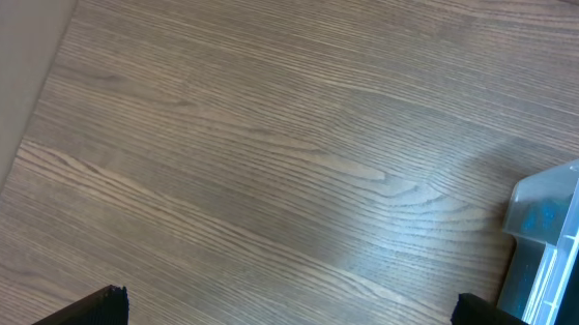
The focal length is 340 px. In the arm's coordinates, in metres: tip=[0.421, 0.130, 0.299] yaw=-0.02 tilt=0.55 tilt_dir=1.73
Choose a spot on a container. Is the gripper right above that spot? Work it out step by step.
Container: at (561, 207)
Spot straight below the gripper: (316, 239)
Offset right in the image ≈ 0.199 m
Offset up in the image ≈ 0.035 m
Image right, in the arm's axes = (cos(yaw), sin(yaw)) = (cos(-0.02), sin(-0.02)) = (1.000, -0.020)
Image up, in the arm's axes = (-sin(yaw), cos(yaw)) = (0.020, 1.000)
Move = offset right × image right + offset up × image up = 0.199 × (1.000, -0.020) + 0.035 × (0.020, 1.000) = (0.200, 0.031) m
Goal = tip + move = (0.421, 0.130) + (0.200, 0.031) = (0.621, 0.161) m
Length of the move = √(0.200² + 0.031²) = 0.202 m
Lined up (within 0.02 m)? 0.202 ≥ 0.02, so no
